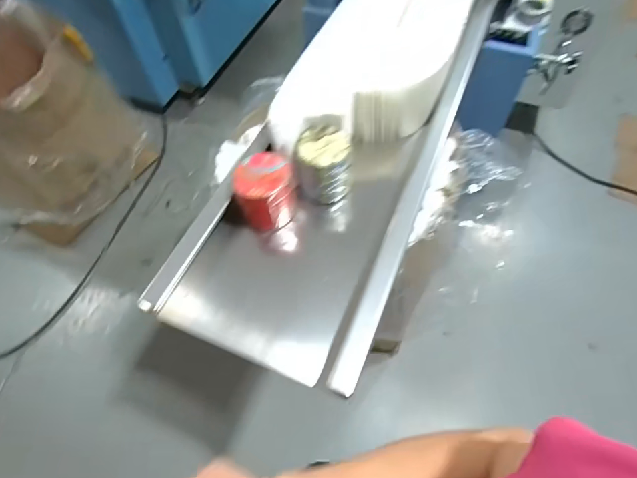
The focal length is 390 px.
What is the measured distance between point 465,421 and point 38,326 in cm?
162.7

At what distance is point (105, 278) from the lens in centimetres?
154.3

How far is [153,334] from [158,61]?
4.104 feet

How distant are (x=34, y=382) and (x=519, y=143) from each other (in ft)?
7.28

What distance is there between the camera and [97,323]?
148.2 centimetres

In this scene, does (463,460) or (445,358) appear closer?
(463,460)

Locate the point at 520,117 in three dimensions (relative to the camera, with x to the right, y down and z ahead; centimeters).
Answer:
(95.0, -57.2, 182.8)

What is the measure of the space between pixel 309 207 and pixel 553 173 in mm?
1506

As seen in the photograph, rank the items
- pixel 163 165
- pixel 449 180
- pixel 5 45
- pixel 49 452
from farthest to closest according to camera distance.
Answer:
pixel 163 165, pixel 5 45, pixel 49 452, pixel 449 180

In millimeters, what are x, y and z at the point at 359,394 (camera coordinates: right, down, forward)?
(136, 520, 1300)

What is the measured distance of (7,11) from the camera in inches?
57.26

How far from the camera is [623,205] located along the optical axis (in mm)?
1621

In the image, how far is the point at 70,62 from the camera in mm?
1351

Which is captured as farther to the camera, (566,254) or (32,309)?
(566,254)

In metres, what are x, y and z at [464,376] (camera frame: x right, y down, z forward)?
(0.521, 0.491, 1.387)

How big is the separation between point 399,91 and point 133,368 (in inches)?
52.52

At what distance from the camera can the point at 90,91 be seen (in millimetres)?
1450

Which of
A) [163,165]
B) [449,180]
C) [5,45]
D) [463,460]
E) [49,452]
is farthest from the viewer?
[163,165]

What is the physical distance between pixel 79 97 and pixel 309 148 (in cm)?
123.4

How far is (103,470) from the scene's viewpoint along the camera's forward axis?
50.27 inches

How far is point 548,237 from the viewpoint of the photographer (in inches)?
68.55

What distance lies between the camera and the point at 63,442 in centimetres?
130.9

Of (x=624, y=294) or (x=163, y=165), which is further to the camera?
(x=163, y=165)
